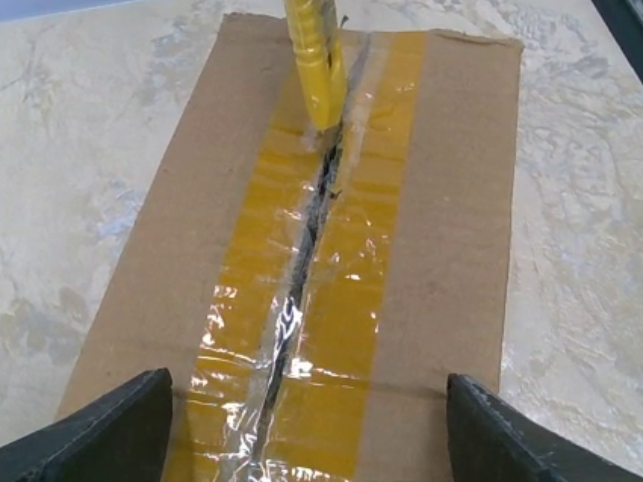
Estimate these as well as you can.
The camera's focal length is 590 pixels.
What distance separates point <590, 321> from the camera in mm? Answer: 298
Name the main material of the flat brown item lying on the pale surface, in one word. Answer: Cardboard
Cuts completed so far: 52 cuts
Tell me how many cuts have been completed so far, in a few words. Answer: 52 cuts
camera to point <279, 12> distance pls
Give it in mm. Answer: 465
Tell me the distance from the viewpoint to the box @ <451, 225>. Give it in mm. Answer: 175
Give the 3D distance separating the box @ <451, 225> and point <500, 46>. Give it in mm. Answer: 83
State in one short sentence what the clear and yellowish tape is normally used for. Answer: It is normally used for sealing boxes and packages.
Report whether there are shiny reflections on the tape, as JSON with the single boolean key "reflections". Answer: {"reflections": true}
